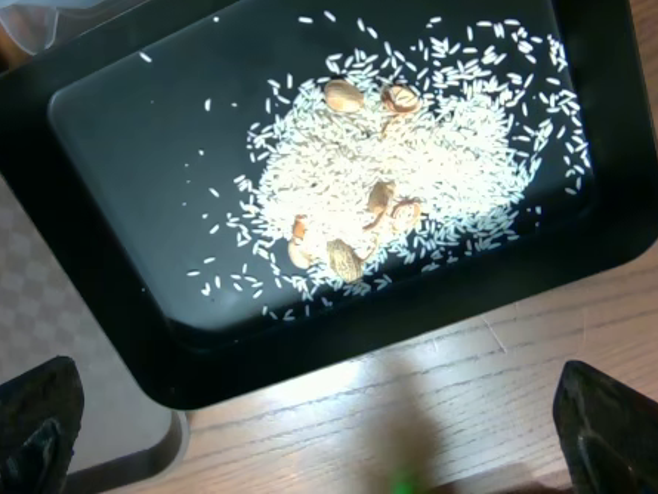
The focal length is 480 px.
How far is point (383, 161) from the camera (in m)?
0.243
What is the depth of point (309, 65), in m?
0.231
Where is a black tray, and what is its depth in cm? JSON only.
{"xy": [90, 151], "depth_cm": 24.9}
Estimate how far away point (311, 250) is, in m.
0.262
